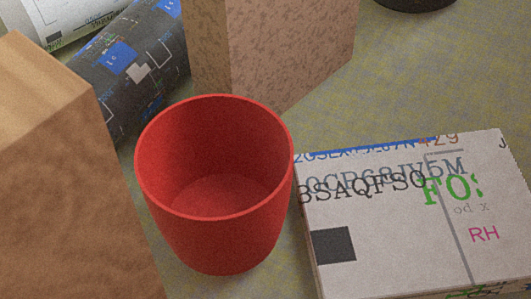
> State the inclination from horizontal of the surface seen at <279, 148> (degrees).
Around 88 deg.
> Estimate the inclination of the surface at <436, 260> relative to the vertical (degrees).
Around 90 deg.
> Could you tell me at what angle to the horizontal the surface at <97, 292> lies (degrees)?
Around 90 deg.
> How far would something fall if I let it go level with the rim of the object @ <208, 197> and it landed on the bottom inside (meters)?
Around 0.056 m.
